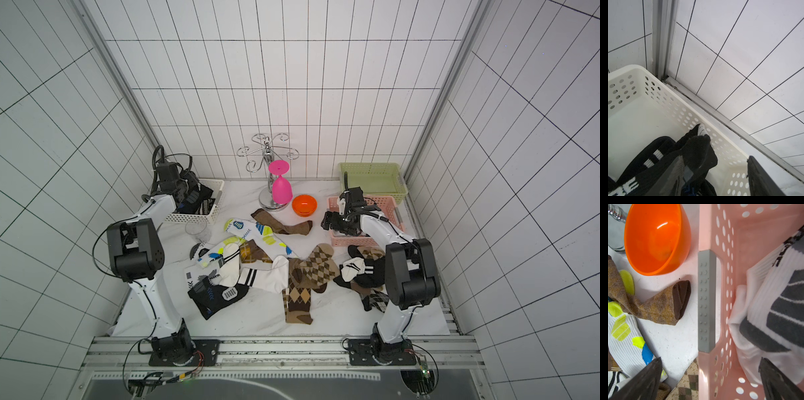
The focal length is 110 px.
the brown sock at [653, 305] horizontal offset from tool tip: 4 inches left.
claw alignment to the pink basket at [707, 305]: 0 inches left, 2 inches up.
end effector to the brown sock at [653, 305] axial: 4 inches.
